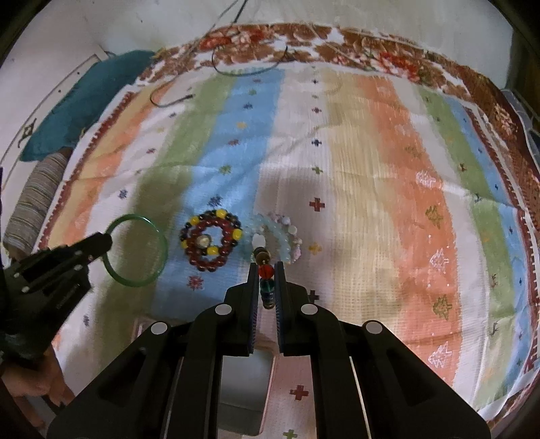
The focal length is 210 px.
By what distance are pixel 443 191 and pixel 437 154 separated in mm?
99

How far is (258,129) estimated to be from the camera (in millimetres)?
343

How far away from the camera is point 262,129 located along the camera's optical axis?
13.51 inches

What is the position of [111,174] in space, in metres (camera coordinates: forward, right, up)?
(0.344, -0.339, 0.100)

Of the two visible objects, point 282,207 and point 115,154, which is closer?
point 282,207

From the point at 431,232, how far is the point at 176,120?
52.5cm

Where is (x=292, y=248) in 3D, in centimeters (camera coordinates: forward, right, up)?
(24.1, 2.7, -3.2)

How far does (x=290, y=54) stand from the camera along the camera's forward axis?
1.603 feet

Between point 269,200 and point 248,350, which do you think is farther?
point 269,200

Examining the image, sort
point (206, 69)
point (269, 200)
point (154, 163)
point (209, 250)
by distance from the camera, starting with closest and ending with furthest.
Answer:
point (209, 250) < point (269, 200) < point (154, 163) < point (206, 69)

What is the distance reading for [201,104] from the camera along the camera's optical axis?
40.6cm

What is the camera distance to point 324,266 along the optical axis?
228mm

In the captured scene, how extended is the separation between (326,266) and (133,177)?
362 mm

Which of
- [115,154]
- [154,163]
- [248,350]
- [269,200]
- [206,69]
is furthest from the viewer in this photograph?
[206,69]

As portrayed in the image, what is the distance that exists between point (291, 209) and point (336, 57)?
0.554 meters

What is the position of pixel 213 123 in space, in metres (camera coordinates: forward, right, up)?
(0.366, -0.110, 0.191)

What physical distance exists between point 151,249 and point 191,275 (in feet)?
0.255

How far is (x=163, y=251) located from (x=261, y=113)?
302mm

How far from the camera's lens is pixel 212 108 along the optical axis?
0.392 m

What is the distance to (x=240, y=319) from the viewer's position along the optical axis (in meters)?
0.077

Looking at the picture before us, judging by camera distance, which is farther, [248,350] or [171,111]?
[171,111]

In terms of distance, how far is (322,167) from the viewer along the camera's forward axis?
0.942ft

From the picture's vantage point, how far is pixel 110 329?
20.1cm
